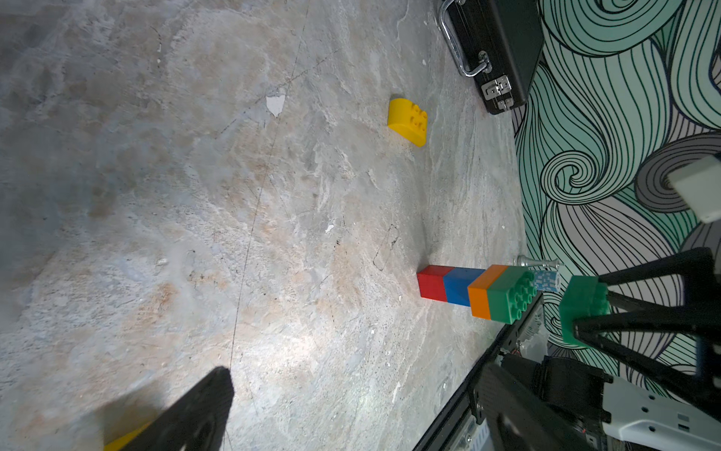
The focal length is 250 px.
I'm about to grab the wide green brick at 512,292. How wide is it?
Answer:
3.9 centimetres
